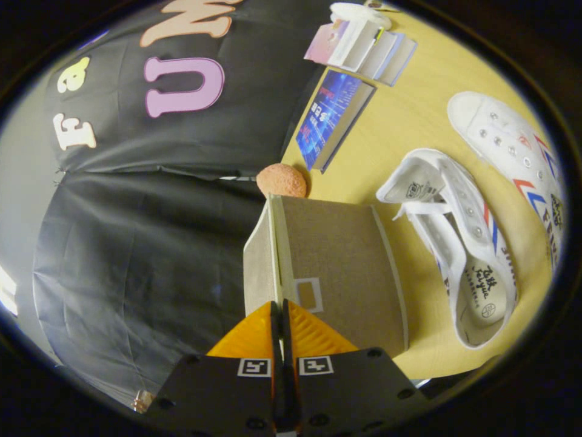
Operator: Tell me how far into the scene the storage box at pixel <340, 267> sits, measured from the camera. (Unit: cm)
Robot: About 19.6 cm.
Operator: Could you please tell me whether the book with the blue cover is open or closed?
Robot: The book with the blue cover is closed.
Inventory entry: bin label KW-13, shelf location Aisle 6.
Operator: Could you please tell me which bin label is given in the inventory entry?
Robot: The bin label is KW-13.
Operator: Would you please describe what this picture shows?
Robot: A gripper is positioned at a tan box on a yellowish surface, with white shoes, books and a rough reddish-brown object nearby, and dark material with colourful letters on the left.
Operator: Verify: pixel <357, 290> has smaller depth from the camera than pixel <188, 203>. Return a boolean.
Robot: True
